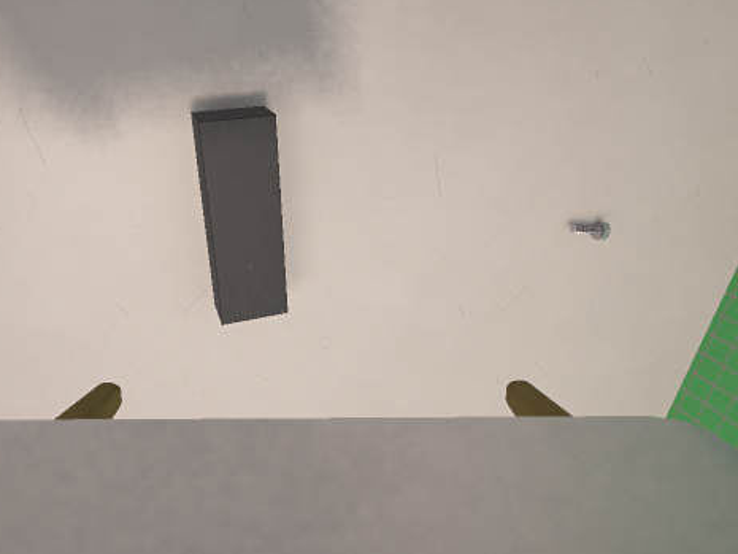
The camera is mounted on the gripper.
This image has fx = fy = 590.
Query: For the bolt at pixel (594, 229) and the block at pixel (242, 210), which is farther from the camera?
(A) the block
(B) the bolt
Result: B
Query: Length of the straight line joining the bolt at pixel (594, 229) and the block at pixel (242, 210)?
(A) 38.1 cm
(B) 22.8 cm
Result: B
Query: Which is nearer in depth, pixel (213, 186) or pixel (137, 330)?
(A) pixel (213, 186)
(B) pixel (137, 330)
Result: A
Query: Which is nearest the camera out of pixel (621, 388) and pixel (419, 40)?
(A) pixel (621, 388)
(B) pixel (419, 40)
Result: B
Query: How distant is pixel (43, 70) from pixel (619, 165)?
(A) 32.2 cm
(B) 19.6 cm
(C) 7.3 cm
(D) 12.0 cm
Result: A
Query: Pixel (619, 165) — depth?
(A) 37.7 cm
(B) 23.4 cm
Result: A
Query: Need depth of pixel (43, 70) from the camera.
(A) 47.9 cm
(B) 200.9 cm
(C) 23.4 cm
(D) 98.1 cm
Result: C
Query: How far from the camera would you say pixel (667, 310) is?
(A) 81.5 cm
(B) 45.4 cm
(C) 146.5 cm
Result: B
